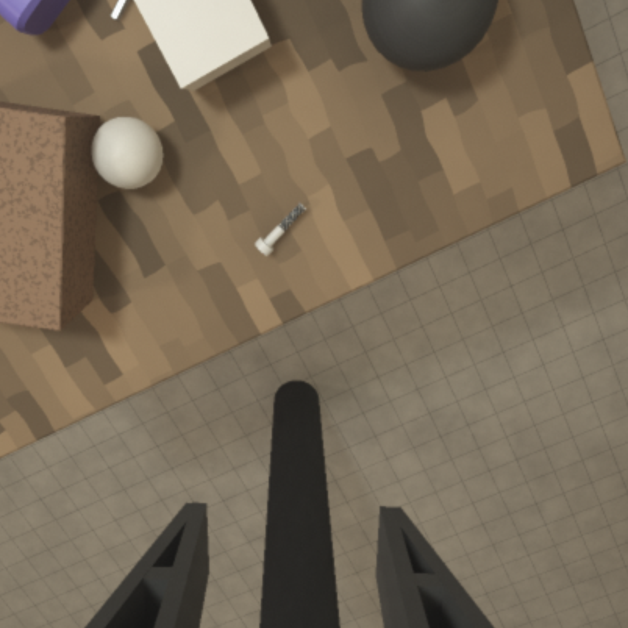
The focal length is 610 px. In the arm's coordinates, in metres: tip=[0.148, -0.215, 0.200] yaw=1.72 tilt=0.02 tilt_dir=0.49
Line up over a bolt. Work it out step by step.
Bolt: at (283, 225)
Spot straight below the gripper: (292, 237)
Gap right in the picture ≈ -0.006 m
Gap up in the picture ≈ 0.008 m
Picture right, in the arm's axes = (cos(yaw), sin(yaw)) = (cos(1.72), sin(1.72)) = (-0.149, 0.989)
Picture up, in the arm's axes = (-sin(yaw), cos(yaw)) = (-0.989, -0.149)
Move = gap right × picture right + gap up × picture up = -0.006 × (-0.149, 0.989) + 0.008 × (-0.989, -0.149) = (-0.007, -0.007) m
New position = tip + move = (0.148, -0.215) + (-0.007, -0.007) = (0.141, -0.222) m
Distance to move = √((-0.007)² + (-0.007)²) = 0.010 m
Lined up to begin with (within 0.02 m)? 0.010 < 0.02, so yes
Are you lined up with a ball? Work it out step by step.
Ball: at (127, 152)
Spot straight below the gripper: (292, 237)
Gap right in the picture ≈ -0.090 m
Gap up in the picture ≈ 0.053 m
Picture right, in the arm's axes = (cos(yaw), sin(yaw)) = (cos(1.72), sin(1.72)) = (-0.149, 0.989)
Picture up, in the arm's axes = (-sin(yaw), cos(yaw)) = (-0.989, -0.149)
Move = gap right × picture right + gap up × picture up = -0.090 × (-0.149, 0.989) + 0.053 × (-0.989, -0.149) = (-0.039, -0.097) m
New position = tip + move = (0.148, -0.215) + (-0.039, -0.097) = (0.109, -0.312) m
Distance to move = √((-0.039)² + (-0.097)²) = 0.105 m
Lined up (within 0.02 m)? 0.105 ≥ 0.02, so no
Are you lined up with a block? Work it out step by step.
Block: at (202, 17)
Spot straight below the gripper: (292, 237)
Gap right in the picture ≈ -0.047 m
Gap up in the picture ≈ 0.118 m
Picture right, in the arm's axes = (cos(yaw), sin(yaw)) = (cos(1.72), sin(1.72)) = (-0.149, 0.989)
Picture up, in the arm's axes = (-sin(yaw), cos(yaw)) = (-0.989, -0.149)
Move = gap right × picture right + gap up × picture up = -0.047 × (-0.149, 0.989) + 0.118 × (-0.989, -0.149) = (-0.110, -0.064) m
New position = tip + move = (0.148, -0.215) + (-0.110, -0.064) = (0.038, -0.279) m
Distance to move = √((-0.110)² + (-0.064)²) = 0.127 m
Lined up (within 0.02 m)? 0.127 ≥ 0.02, so no
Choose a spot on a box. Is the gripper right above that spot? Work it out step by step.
Box: at (8, 210)
Spot straight below the gripper: (292, 237)
Gap right in the picture ≈ -0.150 m
Gap up in the picture ≈ 0.025 m
Picture right, in the arm's axes = (cos(yaw), sin(yaw)) = (cos(1.72), sin(1.72)) = (-0.149, 0.989)
Picture up, in the arm's axes = (-sin(yaw), cos(yaw)) = (-0.989, -0.149)
Move = gap right × picture right + gap up × picture up = -0.150 × (-0.149, 0.989) + 0.025 × (-0.989, -0.149) = (-0.002, -0.152) m
New position = tip + move = (0.148, -0.215) + (-0.002, -0.152) = (0.146, -0.367) m
Distance to move = √((-0.002)² + (-0.152)²) = 0.152 m
Lined up (within 0.02 m)? 0.152 ≥ 0.02, so no
